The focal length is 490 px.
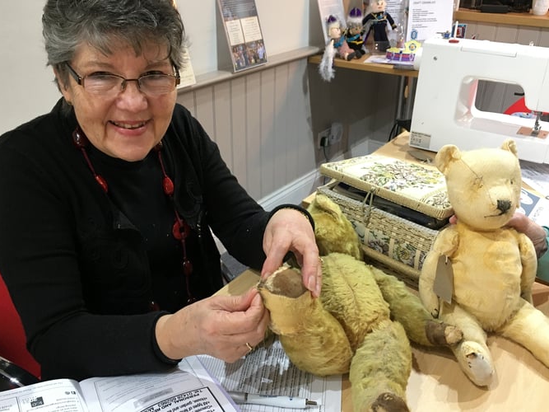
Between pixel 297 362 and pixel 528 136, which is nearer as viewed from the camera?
pixel 297 362

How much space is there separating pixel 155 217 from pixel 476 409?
0.71 m

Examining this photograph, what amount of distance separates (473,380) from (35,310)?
744 millimetres

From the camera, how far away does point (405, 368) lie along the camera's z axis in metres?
0.79

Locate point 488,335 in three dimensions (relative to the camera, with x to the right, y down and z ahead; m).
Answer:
(0.41, 0.25, 0.93)

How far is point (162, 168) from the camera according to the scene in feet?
3.55

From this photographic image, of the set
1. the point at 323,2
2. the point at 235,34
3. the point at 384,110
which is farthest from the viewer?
the point at 384,110

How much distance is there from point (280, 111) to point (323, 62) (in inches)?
12.8

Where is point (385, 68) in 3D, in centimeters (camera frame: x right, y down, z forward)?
(52, -64, 228)

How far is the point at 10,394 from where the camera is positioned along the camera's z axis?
72 cm

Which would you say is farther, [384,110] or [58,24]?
[384,110]

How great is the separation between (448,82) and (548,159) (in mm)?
375

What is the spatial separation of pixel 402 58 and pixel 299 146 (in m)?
0.77

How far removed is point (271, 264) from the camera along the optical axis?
901mm

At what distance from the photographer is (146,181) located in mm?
1047

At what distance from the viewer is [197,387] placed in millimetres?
768

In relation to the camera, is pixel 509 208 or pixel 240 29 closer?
pixel 509 208

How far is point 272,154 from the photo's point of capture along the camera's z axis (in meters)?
2.61

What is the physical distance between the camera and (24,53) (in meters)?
1.41

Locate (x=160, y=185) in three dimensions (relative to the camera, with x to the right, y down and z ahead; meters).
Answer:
(-0.25, -0.04, 1.07)

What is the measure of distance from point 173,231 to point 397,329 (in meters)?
0.52

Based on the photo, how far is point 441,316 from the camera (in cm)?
93

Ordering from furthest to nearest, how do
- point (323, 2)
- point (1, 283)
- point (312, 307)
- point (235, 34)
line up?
point (323, 2)
point (235, 34)
point (1, 283)
point (312, 307)
